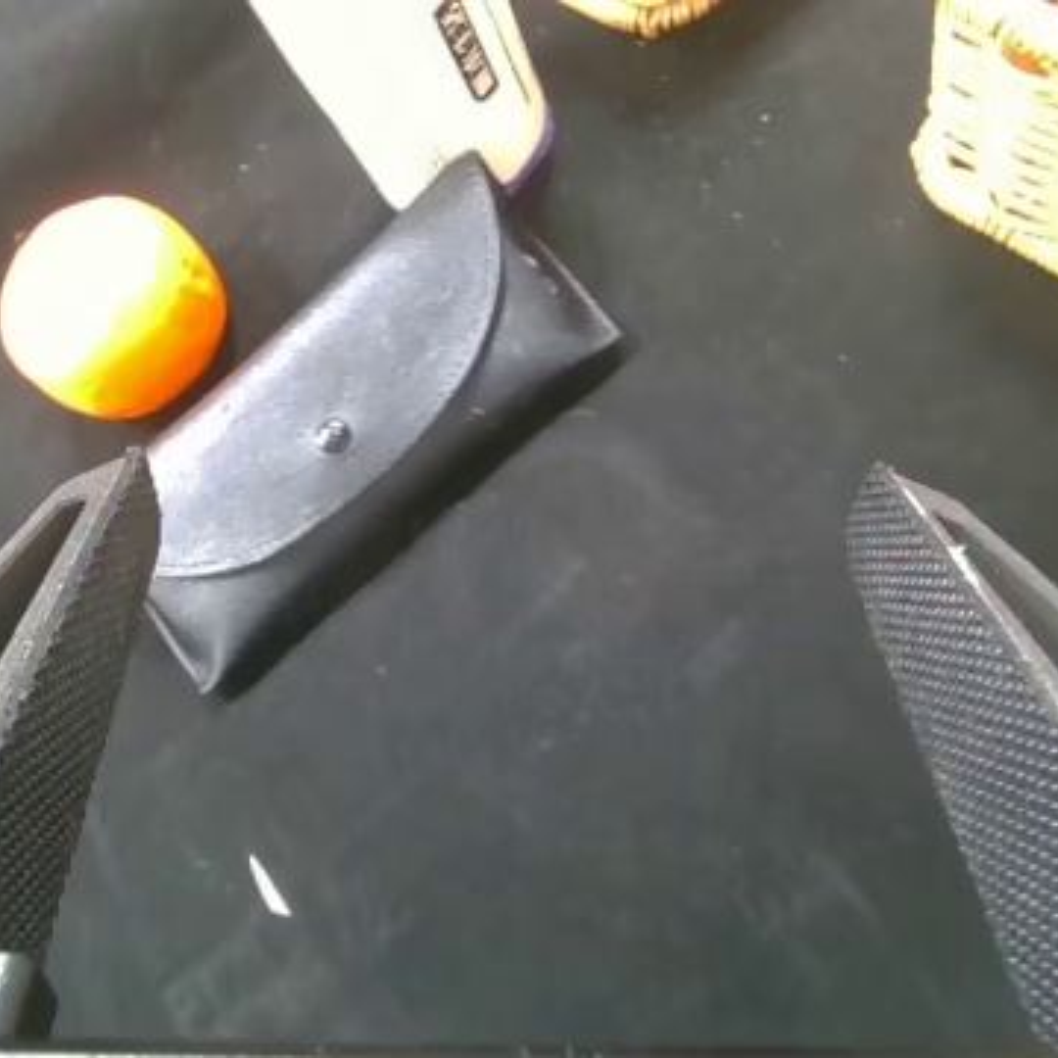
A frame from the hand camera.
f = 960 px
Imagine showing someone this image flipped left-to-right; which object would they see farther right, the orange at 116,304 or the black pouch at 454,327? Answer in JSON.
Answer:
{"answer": "the orange"}
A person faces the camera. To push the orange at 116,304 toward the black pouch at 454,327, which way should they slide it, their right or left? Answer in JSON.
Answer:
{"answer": "left"}
